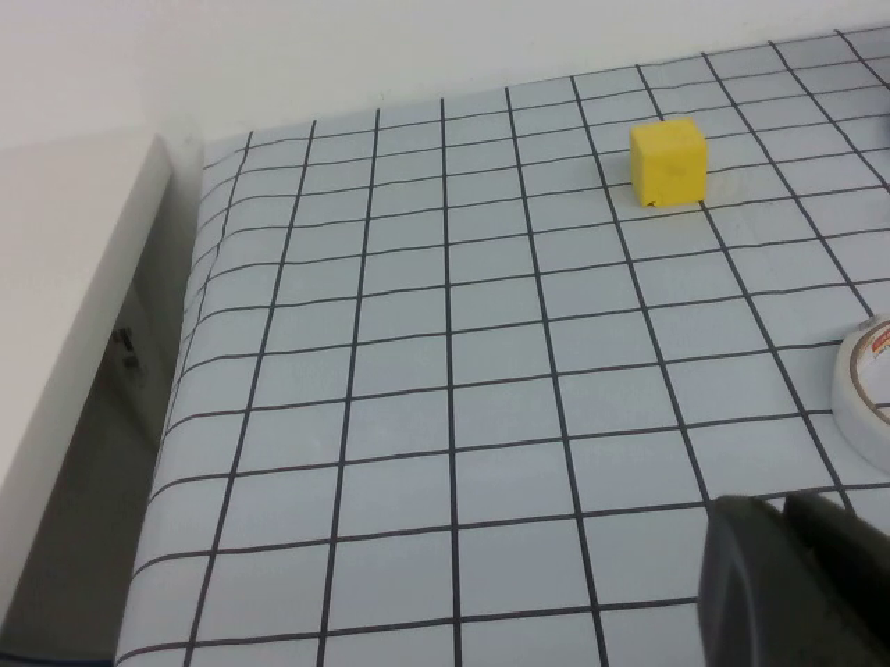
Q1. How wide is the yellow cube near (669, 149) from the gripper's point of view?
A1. 1.6 in.

